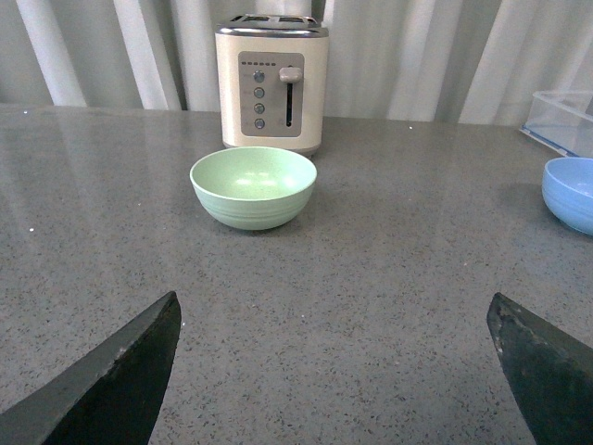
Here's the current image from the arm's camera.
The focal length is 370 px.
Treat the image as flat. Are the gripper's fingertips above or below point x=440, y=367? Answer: Above.
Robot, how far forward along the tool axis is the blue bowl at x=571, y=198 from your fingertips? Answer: About 289 mm.
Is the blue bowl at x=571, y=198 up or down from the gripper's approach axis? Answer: Down.
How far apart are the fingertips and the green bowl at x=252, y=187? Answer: About 371 mm.
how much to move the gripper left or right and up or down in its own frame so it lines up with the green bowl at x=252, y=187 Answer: Left: 62 mm and down: 118 mm.
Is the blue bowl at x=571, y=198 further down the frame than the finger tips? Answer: No.
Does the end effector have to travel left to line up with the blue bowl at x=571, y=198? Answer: No.
